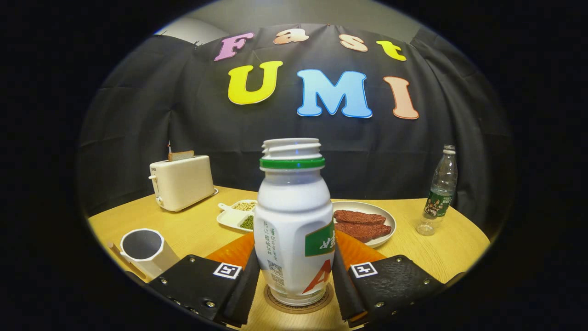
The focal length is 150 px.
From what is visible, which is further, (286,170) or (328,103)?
(328,103)

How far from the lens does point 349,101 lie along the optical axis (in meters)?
0.569

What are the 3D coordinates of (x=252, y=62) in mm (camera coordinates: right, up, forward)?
(-248, 690, 593)

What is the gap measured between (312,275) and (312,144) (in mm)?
104

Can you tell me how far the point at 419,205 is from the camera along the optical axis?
0.367 m

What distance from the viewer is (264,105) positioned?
634mm

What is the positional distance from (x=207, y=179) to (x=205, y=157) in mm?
95

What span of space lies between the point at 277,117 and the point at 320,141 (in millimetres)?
230

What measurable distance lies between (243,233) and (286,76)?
2.443 ft

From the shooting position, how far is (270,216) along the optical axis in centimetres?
8.1

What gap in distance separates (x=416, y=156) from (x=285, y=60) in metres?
0.851

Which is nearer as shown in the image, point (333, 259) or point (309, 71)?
point (333, 259)

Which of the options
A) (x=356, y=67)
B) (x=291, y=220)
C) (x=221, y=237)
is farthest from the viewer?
(x=356, y=67)

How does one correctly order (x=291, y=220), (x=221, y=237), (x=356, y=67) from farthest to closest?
(x=356, y=67) → (x=221, y=237) → (x=291, y=220)

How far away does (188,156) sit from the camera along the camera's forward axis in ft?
1.448

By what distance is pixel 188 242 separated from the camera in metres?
0.218

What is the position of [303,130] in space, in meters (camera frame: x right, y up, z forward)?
(0.027, 0.201, 0.628)

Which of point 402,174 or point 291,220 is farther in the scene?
point 402,174

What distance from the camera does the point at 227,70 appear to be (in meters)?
0.619

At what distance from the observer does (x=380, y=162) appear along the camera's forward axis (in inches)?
23.42

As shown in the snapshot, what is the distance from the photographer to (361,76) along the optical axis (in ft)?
1.731

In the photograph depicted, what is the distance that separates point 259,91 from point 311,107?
27.9 centimetres

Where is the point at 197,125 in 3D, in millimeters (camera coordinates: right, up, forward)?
(-591, 310, 711)
